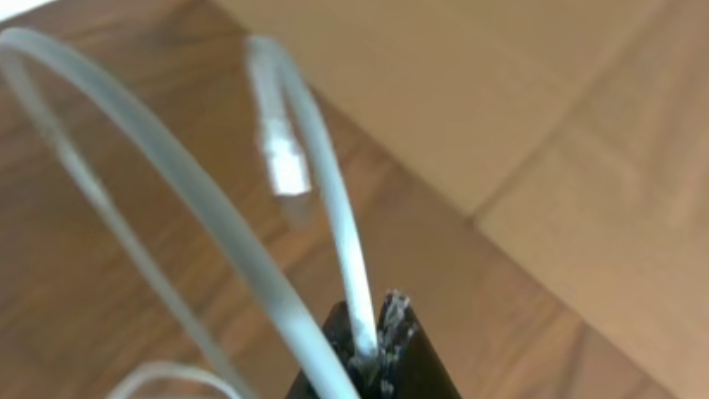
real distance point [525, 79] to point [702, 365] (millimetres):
254
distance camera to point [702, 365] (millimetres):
421
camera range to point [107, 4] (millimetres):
523
